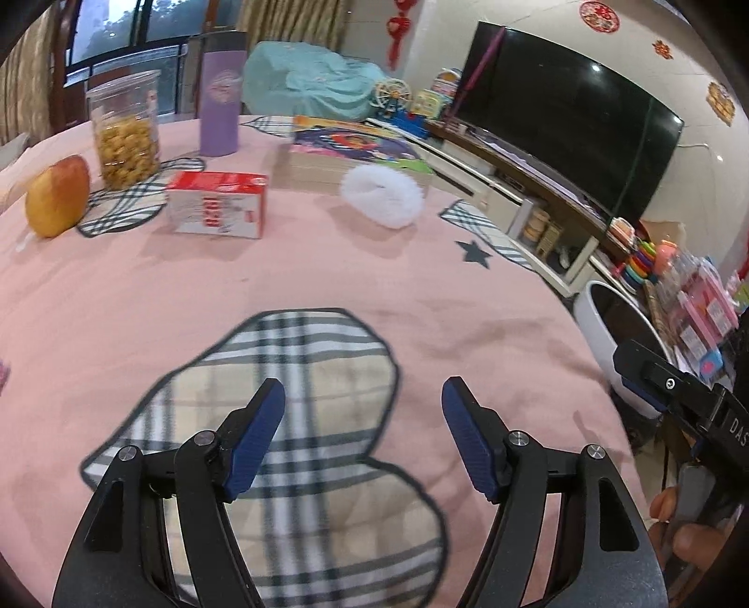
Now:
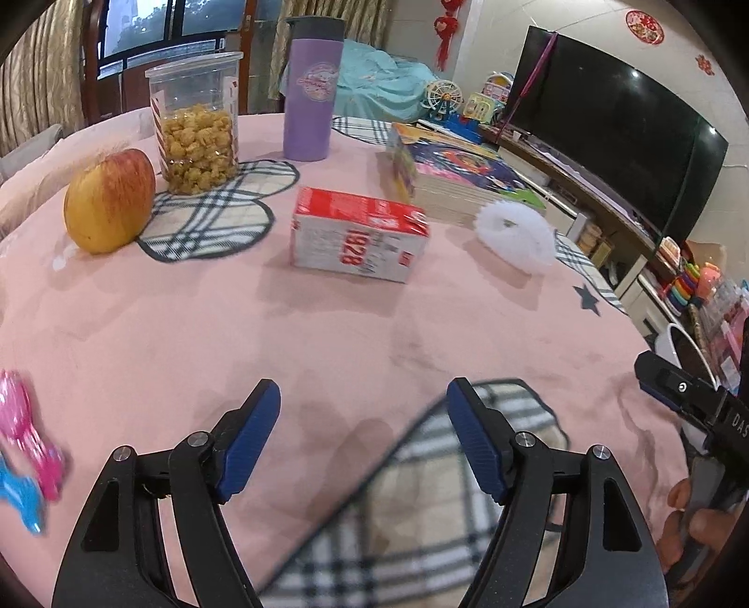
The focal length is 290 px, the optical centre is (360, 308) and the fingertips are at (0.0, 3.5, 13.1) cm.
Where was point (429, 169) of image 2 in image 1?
[304, 148]
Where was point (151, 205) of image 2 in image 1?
[88, 199]
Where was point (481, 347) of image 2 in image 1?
[312, 284]
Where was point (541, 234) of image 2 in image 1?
[405, 192]
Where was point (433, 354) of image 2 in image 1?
[260, 288]
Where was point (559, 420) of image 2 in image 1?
[393, 351]
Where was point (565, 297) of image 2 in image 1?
[442, 250]
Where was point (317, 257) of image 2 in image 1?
[188, 223]
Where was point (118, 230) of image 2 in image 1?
[62, 219]
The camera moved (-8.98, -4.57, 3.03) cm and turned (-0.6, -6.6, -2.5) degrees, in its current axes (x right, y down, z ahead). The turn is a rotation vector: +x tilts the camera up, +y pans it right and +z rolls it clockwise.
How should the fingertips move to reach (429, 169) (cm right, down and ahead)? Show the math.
Same point in image 1: (304, 148)
Lens distortion: too large to triangulate
Depth by eye ≈ 25.8 cm
Right of the camera ≈ 6.9 cm
Down from the camera ≈ -13.8 cm
Offset = (right, down, depth) - fingertips = (6.9, -13.8, 25.8) - (0.0, 3.5, 13.1) = (6.9, -17.3, 12.7) cm
Between the fingers? no
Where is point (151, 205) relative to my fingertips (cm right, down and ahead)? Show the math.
Same point in image 1: (88, 199)
Lens distortion: too large to triangulate
Depth by eye ≈ 18.9 cm
Right of the camera ≈ -17.9 cm
Down from the camera ≈ -8.8 cm
Offset = (right, down, depth) - fingertips = (-17.9, -8.8, 18.9) - (0.0, 3.5, 13.1) = (-17.9, -12.3, 5.8) cm
Between the fingers? no
